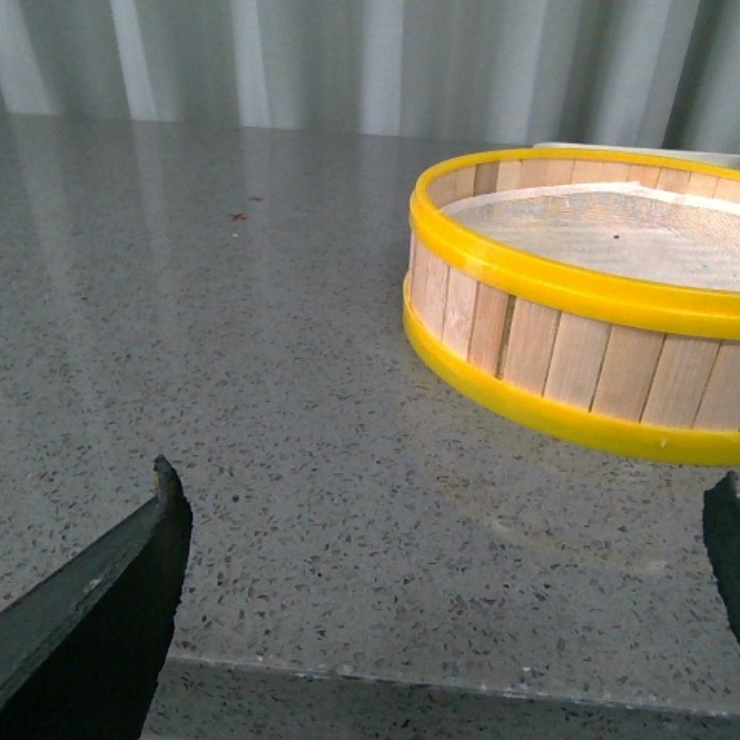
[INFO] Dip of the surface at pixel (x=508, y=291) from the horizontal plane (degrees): 83
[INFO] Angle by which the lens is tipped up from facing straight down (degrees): 59
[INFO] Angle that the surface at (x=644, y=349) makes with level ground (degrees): 88
